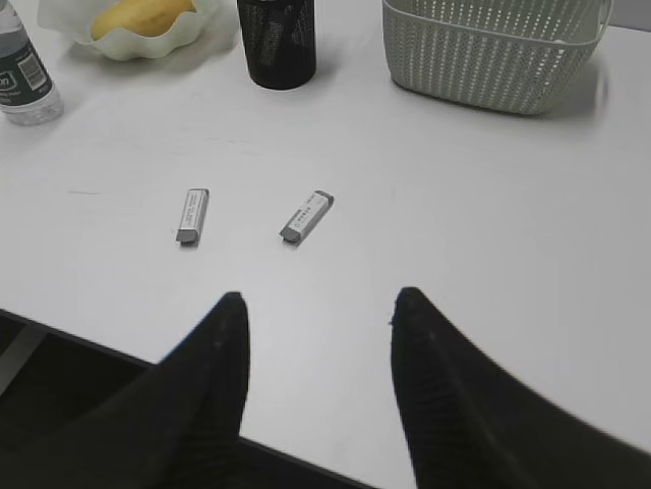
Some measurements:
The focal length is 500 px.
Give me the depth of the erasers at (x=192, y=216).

about 16.3 inches

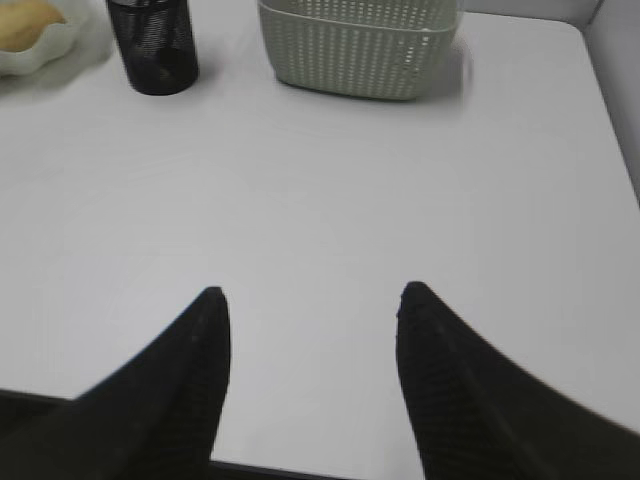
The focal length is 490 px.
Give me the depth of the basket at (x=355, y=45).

about 18.3 inches

